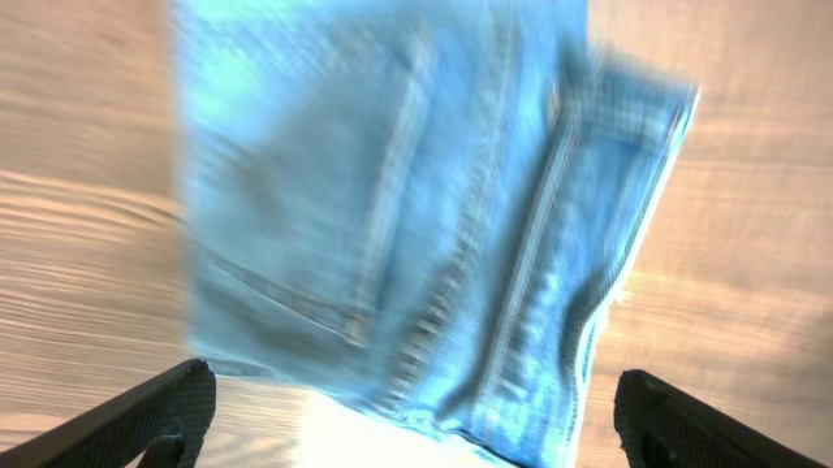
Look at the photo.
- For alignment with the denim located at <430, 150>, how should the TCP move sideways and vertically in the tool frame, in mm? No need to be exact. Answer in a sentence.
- The planar move that aligns the end effector with the denim located at <430, 150> is 8 millimeters right and 6 millimeters up.
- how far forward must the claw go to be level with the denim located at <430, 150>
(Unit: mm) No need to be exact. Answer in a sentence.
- Projected onto the approach axis, the distance from the fingertips to the denim located at <430, 150> comes to 180 millimeters.
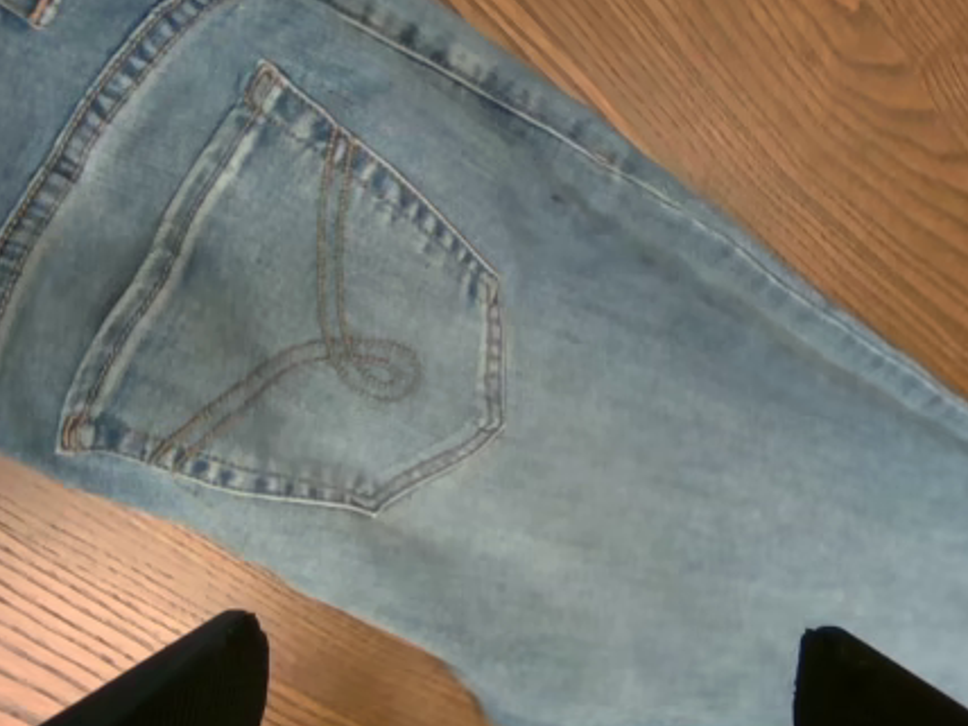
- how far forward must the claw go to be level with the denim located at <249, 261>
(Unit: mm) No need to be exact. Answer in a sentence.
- Projected onto the approach axis, the distance from the fingertips to the denim located at <249, 261> comes to 202 millimeters.
